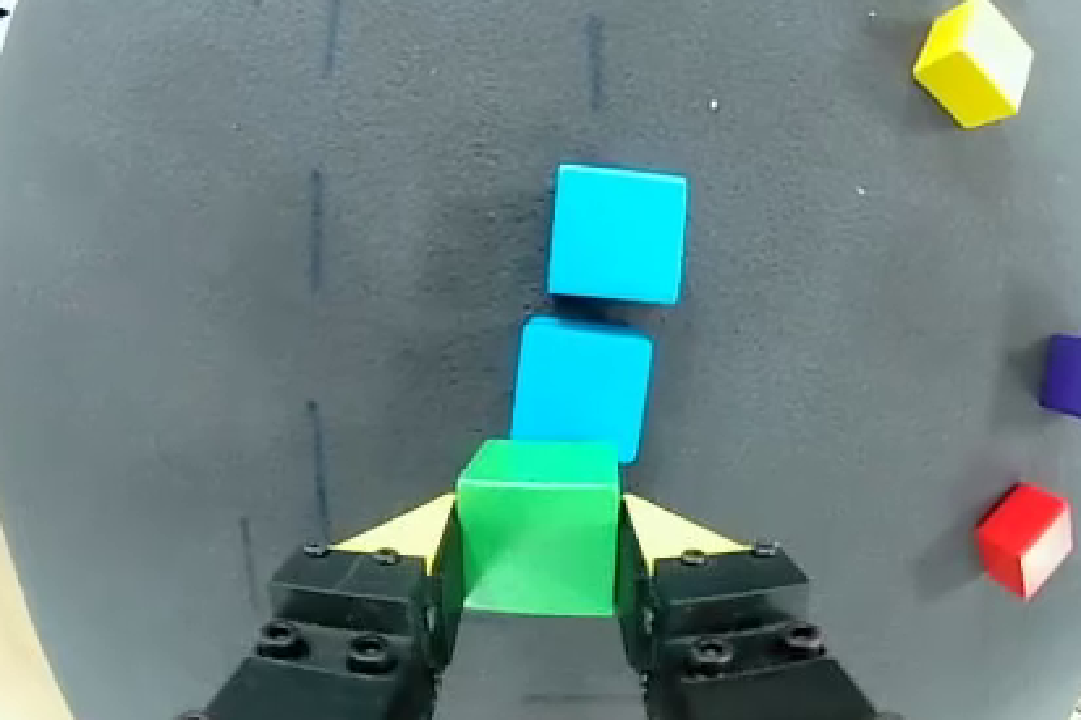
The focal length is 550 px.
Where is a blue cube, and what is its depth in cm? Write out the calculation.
Location: (621, 218)
Opposite edges: (552, 228), (685, 240)
Size in the image = √((685 - 552)² + (240 - 228)²) = 134 px
Actual size ≈ 3.1 cm
Distance = focal length · actual size / size in the image = 550 · 3.1 / 134 = 12.7 cm
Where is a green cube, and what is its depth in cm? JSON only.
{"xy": [532, 504], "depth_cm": 9.7}
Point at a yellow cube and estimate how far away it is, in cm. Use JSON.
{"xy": [974, 58], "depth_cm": 11.8}
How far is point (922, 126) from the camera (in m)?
0.148
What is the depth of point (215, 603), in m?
0.162
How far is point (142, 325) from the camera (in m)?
0.160
